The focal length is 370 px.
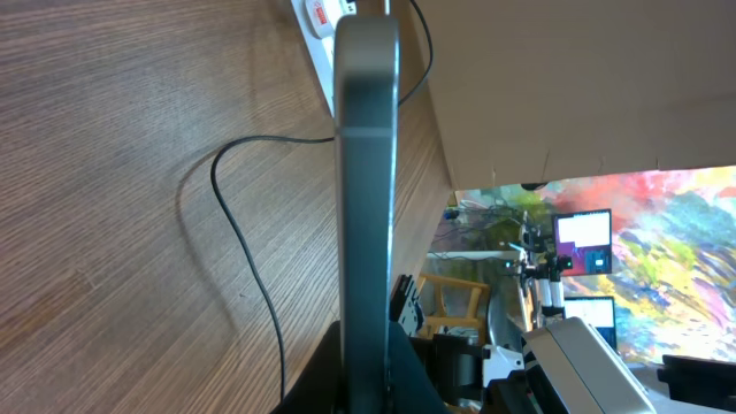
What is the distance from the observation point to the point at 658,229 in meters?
2.271

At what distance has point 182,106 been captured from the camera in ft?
1.002

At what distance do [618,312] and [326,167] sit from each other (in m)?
2.879

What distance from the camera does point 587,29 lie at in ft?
2.201

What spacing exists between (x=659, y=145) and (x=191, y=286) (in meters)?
0.867

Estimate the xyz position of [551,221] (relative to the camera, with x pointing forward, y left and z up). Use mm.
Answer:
(2311, -1137, -79)

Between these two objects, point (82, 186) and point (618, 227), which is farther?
point (618, 227)

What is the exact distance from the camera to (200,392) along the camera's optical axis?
12.05 inches

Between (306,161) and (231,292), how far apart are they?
17.7 cm

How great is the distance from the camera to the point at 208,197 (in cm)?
32.3

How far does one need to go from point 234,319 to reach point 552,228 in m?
2.322

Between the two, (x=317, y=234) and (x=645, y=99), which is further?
(x=645, y=99)

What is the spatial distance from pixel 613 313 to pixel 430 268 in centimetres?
124.1

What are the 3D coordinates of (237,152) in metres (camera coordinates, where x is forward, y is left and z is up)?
(0.354, 0.125, 0.053)

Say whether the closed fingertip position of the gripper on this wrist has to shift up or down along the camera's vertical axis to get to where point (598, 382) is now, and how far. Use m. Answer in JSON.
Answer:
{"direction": "down", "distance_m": 0.021}

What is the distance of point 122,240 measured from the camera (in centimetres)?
25.9

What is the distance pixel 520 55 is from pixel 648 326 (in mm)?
2708

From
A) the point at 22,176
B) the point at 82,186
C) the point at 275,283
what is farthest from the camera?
the point at 275,283

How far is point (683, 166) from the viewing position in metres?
0.743

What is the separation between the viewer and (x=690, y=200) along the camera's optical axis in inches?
84.78

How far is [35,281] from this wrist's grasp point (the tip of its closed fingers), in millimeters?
229

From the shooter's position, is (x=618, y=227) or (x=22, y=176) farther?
(x=618, y=227)

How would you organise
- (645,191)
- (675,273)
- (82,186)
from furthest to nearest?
1. (675,273)
2. (645,191)
3. (82,186)

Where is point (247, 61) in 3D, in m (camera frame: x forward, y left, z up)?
(0.370, 0.120, 0.147)

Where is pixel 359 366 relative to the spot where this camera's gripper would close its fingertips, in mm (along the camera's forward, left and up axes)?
(-28, 1, 5)

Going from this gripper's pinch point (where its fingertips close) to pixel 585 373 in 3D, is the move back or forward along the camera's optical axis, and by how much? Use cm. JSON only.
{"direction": "forward", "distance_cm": 2.4}

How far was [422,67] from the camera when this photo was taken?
815mm
